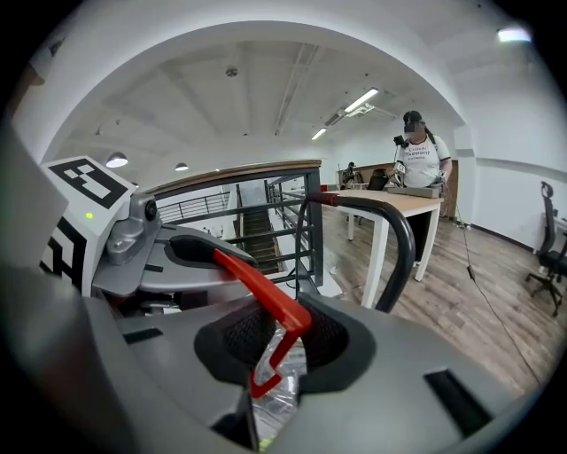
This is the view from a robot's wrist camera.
(1) what's the real distance point <341, 253> to point <375, 246>
Solution: 3.5 ft
(2) How far from the camera would you say point <375, 246> is?
Solution: 2.0 ft
(3) Can you tell me whether point <224, 197> or point <297, 138> is closer to the camera?
Solution: Point <297, 138>
(4) Is point <170, 165> more distant from the camera than 10 ft? Reply YES or NO.
Solution: YES
(5) does the camera sit more than 3 ft from point <338, 245>
Reply YES or NO.
Solution: YES
(6) Where along the depth axis is point <341, 253>, counting from the camera?
Solution: 5.3 ft
(7) If I'm looking through this camera, how far away is point <392, 159>?
Solution: 10.2 ft
(8) Give an estimate of the distance between point <392, 159> and point <338, 245>.
Solution: 11.7 ft
